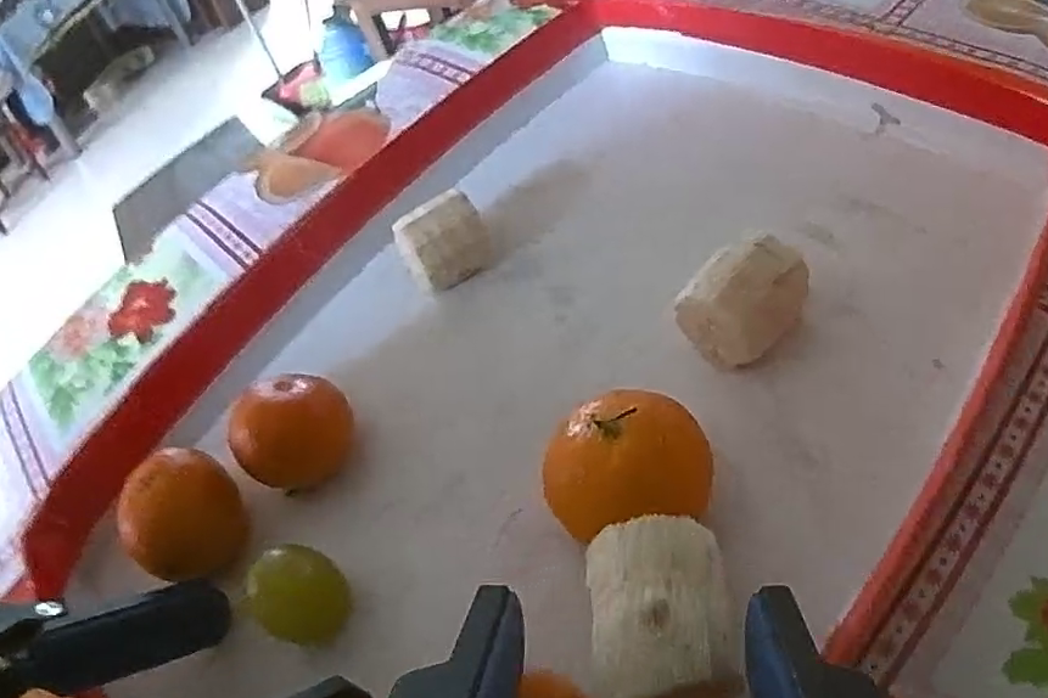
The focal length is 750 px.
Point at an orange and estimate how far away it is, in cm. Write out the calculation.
Pixel: (625, 460)
Edges: (540, 478), (710, 444)
Span in pixels = √((710 − 540)² + (478 − 444)²) = 173 px
Physical span ≈ 3.6 cm
Depth = focal length × physical span ÷ span in pixels = 750 × 3.6 ÷ 173 = 15.6 cm
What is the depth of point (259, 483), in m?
0.198
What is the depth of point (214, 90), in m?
2.397
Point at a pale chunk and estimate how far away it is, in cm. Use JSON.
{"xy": [663, 614], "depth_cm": 12.6}
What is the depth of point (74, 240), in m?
2.019
